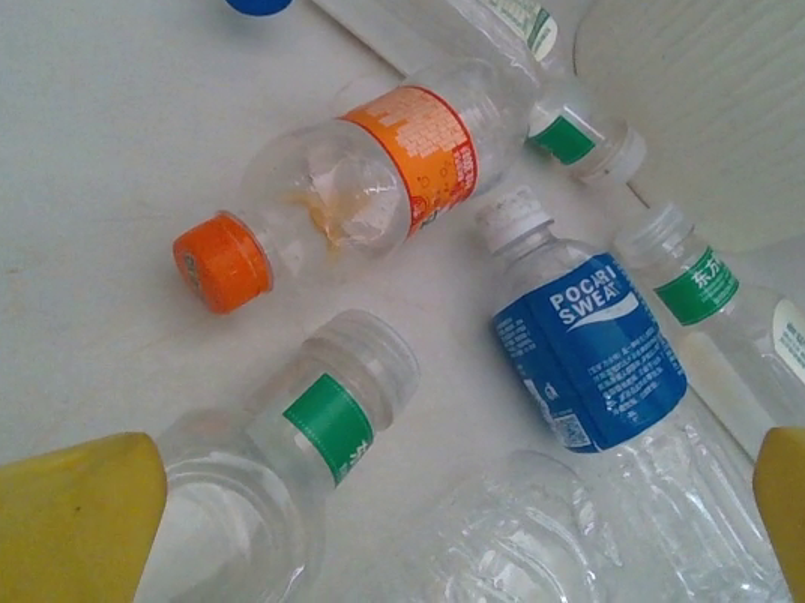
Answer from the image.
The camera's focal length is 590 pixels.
Q: If a robot mixed up left and right and fetched what it thought was the right one of the orange bottle located at (409, 170) and the blue bottle located at (589, 350) in this image, which would it bring, the blue bottle located at (589, 350) or the orange bottle located at (409, 170)?
A: the orange bottle
Q: Scanning the image left to right, which of the orange bottle located at (409, 170) or the blue bottle located at (589, 350) would the arm reach last?
A: the blue bottle
